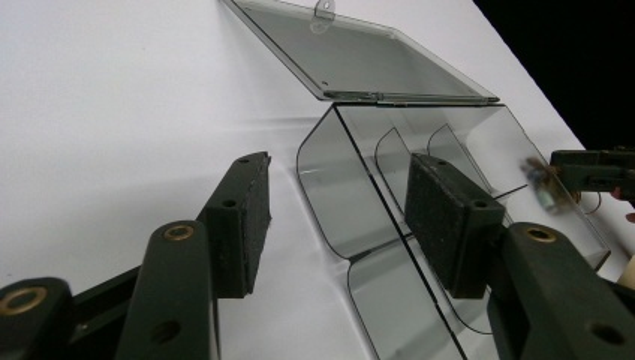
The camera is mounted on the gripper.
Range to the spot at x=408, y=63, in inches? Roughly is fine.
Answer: 10 in
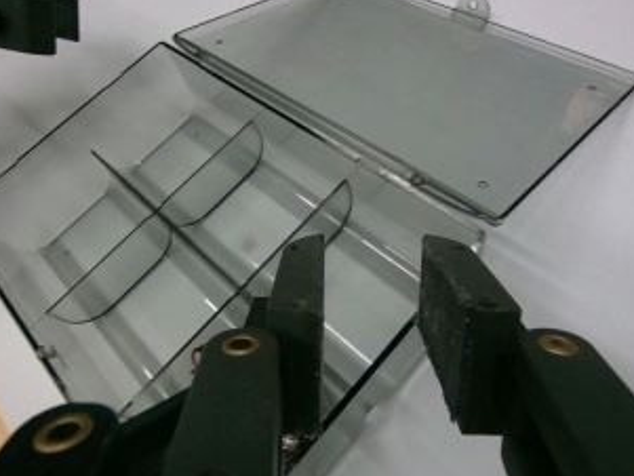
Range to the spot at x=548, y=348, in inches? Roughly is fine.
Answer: 3 in
